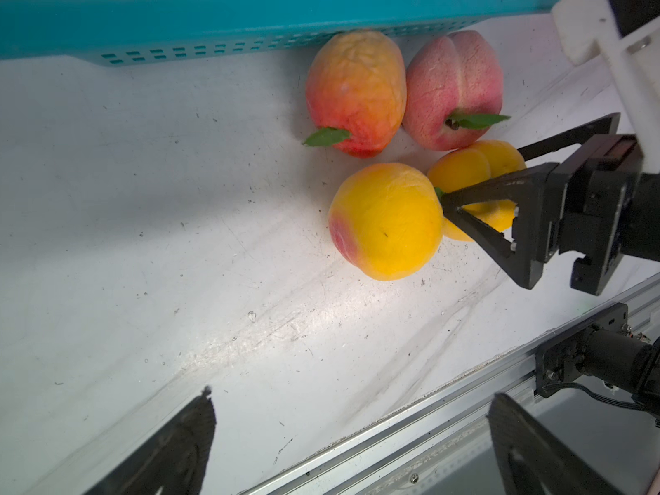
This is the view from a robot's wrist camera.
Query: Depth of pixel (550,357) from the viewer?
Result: Around 34.1 centimetres.
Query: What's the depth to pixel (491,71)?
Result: Depth: 17.6 centimetres.
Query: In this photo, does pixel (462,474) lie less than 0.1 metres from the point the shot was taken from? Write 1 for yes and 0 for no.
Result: 0
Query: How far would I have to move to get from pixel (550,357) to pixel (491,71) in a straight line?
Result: Close to 34.0 centimetres.
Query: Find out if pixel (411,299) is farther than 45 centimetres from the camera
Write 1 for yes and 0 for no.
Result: 0
